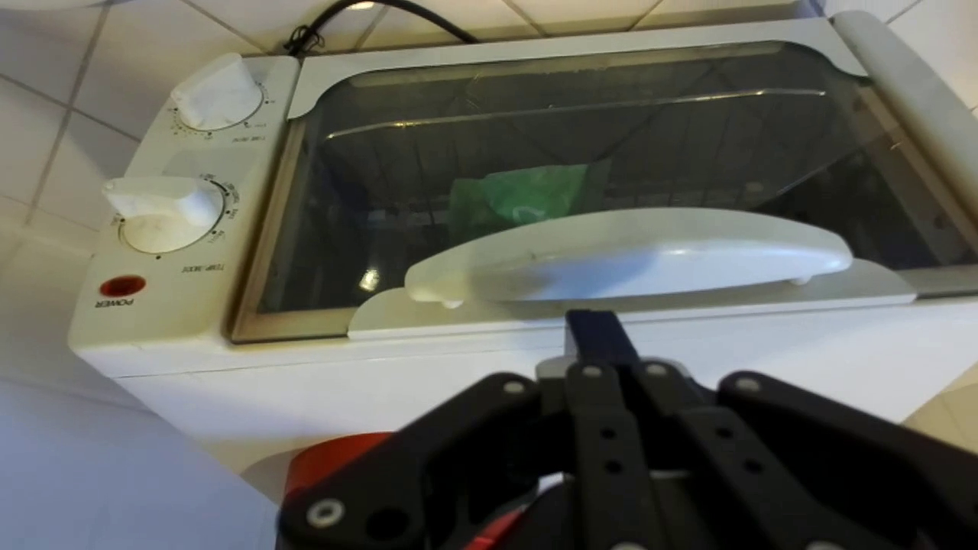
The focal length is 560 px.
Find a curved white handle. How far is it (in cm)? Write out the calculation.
Pixel: (650, 250)
Endpoints: (411, 267), (840, 238)
Size in the image = sqrt((840 - 411)^2 + (267 - 238)^2) = 430 px
True size ≈ 14.1 cm
Depth = focal length * true size / size in the image = 560 * 14.1 / 430 = 18.4 cm
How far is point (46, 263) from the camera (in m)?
0.429
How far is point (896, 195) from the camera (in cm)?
23.6
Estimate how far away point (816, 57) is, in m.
0.276
